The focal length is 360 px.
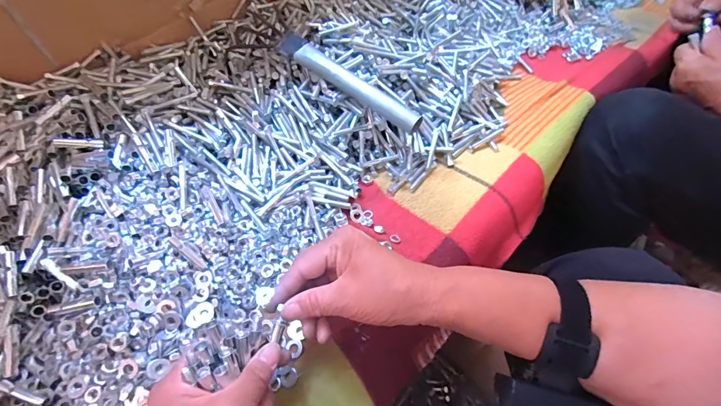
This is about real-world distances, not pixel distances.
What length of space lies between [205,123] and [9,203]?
209 millimetres

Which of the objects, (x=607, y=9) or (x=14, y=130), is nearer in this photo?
(x=14, y=130)

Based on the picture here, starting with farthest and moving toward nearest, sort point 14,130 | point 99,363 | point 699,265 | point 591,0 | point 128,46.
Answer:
point 591,0, point 699,265, point 128,46, point 14,130, point 99,363

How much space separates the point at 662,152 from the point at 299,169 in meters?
0.472

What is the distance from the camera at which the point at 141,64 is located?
1.548 feet

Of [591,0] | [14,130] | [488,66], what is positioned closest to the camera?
[14,130]

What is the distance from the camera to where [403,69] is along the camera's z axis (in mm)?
490

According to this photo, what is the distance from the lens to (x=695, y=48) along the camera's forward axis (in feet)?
1.825

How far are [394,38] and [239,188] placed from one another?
36.6 centimetres

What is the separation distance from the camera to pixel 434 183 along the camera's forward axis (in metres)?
0.454

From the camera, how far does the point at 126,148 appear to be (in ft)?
1.294

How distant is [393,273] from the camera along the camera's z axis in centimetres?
26.9

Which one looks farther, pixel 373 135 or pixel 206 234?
pixel 373 135

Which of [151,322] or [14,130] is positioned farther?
[14,130]

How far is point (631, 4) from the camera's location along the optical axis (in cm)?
80.0

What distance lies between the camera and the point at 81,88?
425 millimetres

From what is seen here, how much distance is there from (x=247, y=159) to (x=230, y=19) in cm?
27.0

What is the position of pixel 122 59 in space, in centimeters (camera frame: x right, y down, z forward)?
(-30.8, -18.5, 47.0)

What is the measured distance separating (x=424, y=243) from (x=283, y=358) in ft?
0.618

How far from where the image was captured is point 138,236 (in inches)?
14.12

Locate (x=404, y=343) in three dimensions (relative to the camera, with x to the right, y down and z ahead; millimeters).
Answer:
(45, 143, 371)

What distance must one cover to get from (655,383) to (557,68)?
0.555 metres

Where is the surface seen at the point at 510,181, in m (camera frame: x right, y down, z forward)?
(0.190, -0.027, 0.460)
